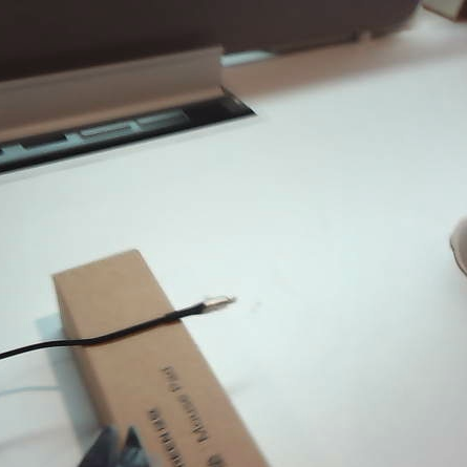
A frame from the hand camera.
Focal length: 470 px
range to the long brown cardboard box seen at [157, 389] from gripper tips: 7.4 in.
